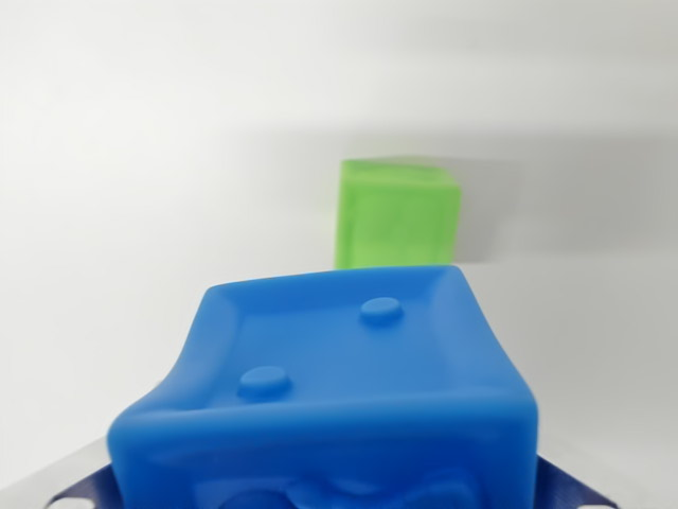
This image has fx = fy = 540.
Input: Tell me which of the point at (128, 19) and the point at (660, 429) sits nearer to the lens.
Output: The point at (128, 19)
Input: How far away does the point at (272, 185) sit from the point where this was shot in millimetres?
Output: 284 mm
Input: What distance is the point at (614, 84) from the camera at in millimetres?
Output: 268 mm
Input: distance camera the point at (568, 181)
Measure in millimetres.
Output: 282 mm
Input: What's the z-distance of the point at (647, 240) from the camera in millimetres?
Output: 291 mm
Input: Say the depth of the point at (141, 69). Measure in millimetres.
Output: 267 mm
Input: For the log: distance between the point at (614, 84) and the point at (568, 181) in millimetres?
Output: 51 mm
